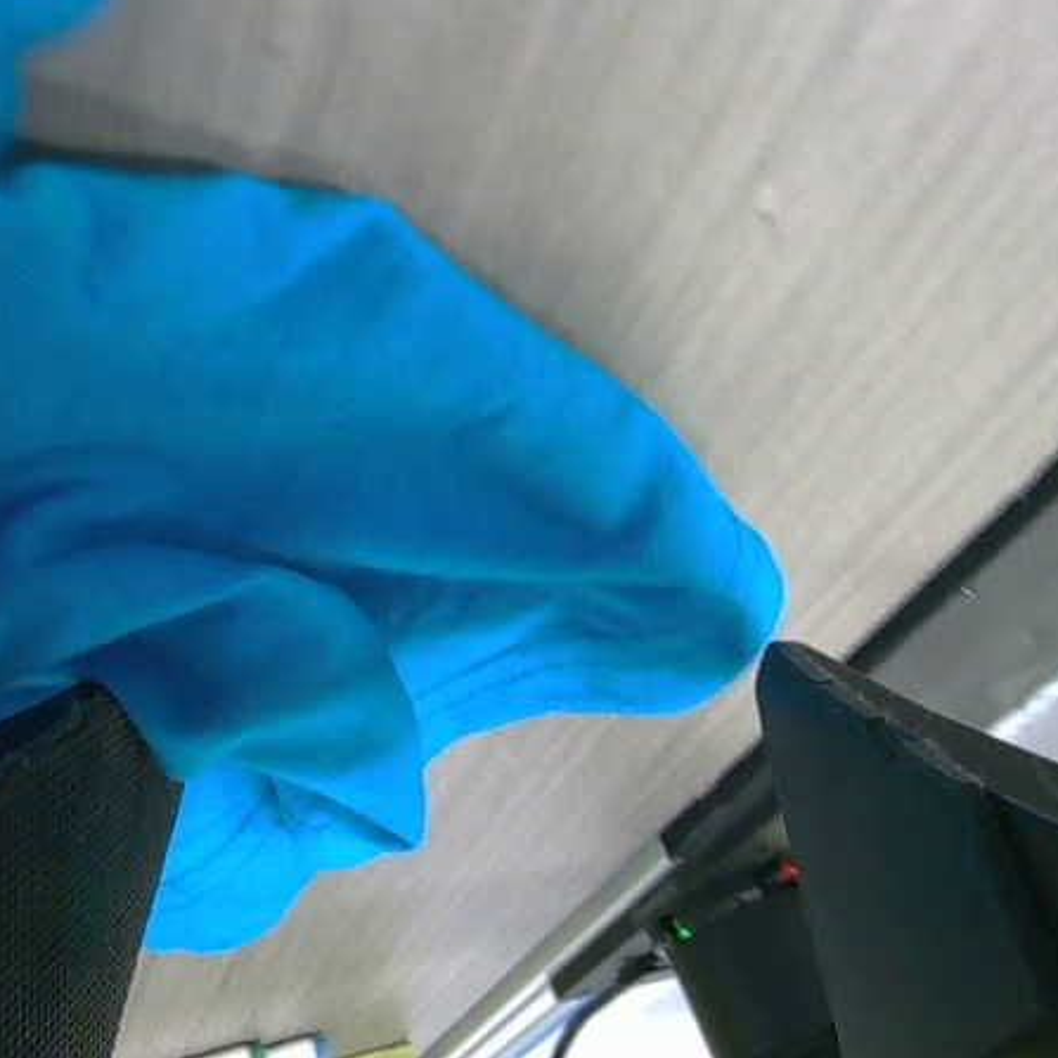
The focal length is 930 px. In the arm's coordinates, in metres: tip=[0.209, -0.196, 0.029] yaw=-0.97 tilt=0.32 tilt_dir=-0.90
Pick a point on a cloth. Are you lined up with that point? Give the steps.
Cloth: pixel (200, 446)
Where the gripper would land: (487, 649)
Gap right in the picture ≈ -0.033 m
Gap up in the picture ≈ 0.051 m
Picture right, in the arm's axes = (cos(yaw), sin(yaw)) = (cos(-0.97), sin(-0.97)) = (0.565, -0.825)
Picture up, in the arm's axes = (-sin(yaw), cos(yaw)) = (0.825, 0.565)
Move = gap right * picture right + gap up * picture up = -0.033 * (0.565, -0.825) + 0.051 * (0.825, 0.565) = (0.023, 0.056) m
Goal = tip + move = (0.209, -0.196) + (0.023, 0.056) = (0.232, -0.140) m
Length of the move = sqrt(0.023^2 + 0.056^2) = 0.061 m
Lined up (within 0.02 m)? 0.061 >= 0.02, so no
